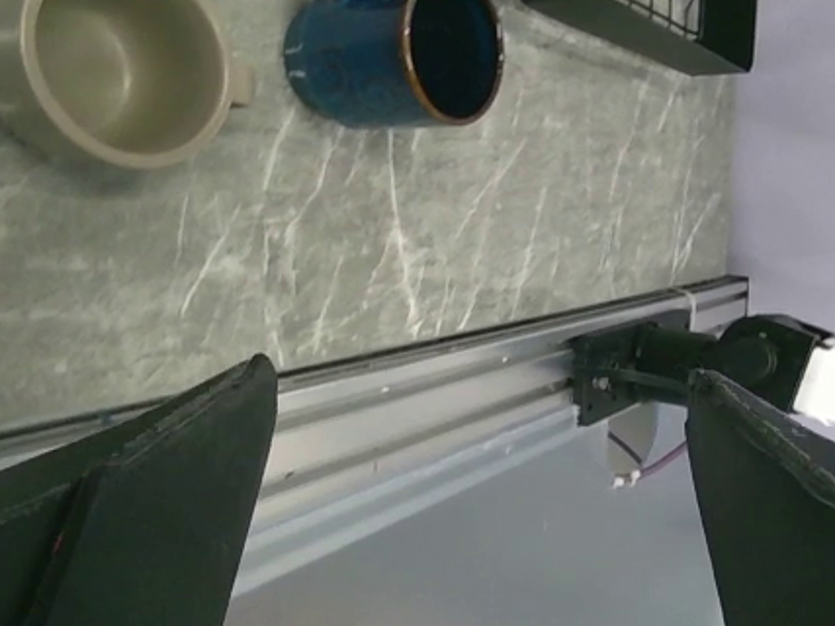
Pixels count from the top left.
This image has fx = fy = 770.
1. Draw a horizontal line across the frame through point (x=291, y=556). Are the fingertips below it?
No.
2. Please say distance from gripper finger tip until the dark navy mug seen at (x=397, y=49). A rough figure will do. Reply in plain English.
The gap from the gripper tips to the dark navy mug seen at (x=397, y=49) is around 18 cm.
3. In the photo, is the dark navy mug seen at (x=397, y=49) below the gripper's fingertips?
No.
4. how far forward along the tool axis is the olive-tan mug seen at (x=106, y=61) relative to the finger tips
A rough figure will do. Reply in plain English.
For the fingertips to be even with the olive-tan mug seen at (x=106, y=61), the arm must advance 15 cm.
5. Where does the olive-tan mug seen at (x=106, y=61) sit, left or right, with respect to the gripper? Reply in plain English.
Relative to the end effector, the olive-tan mug seen at (x=106, y=61) falls on the left.
